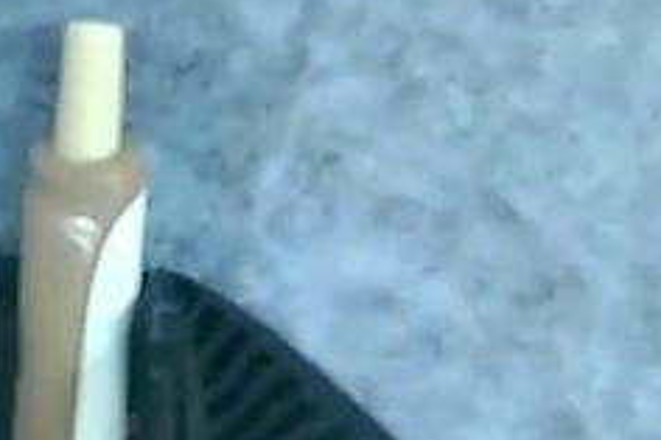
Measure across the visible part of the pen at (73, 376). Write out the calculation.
True size ≈ 1.0 cm
Opposite edges: (17, 373), (126, 380)
Size in the image = sqrt((126 - 17)^2 + (380 - 373)^2) = 109 px
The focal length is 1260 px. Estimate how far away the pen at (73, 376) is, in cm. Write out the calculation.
Distance from the camera = focal length * true size / size in the image = 1260 * 1.0 / 109 = 11.6 cm
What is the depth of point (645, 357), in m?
0.132
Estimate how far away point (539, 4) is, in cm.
12.8
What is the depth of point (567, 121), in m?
0.129
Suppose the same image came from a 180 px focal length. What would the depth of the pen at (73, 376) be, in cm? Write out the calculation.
Distance from the camera = focal length * true size / size in the image = 180 * 1.0 / 109 = 1.7 cm
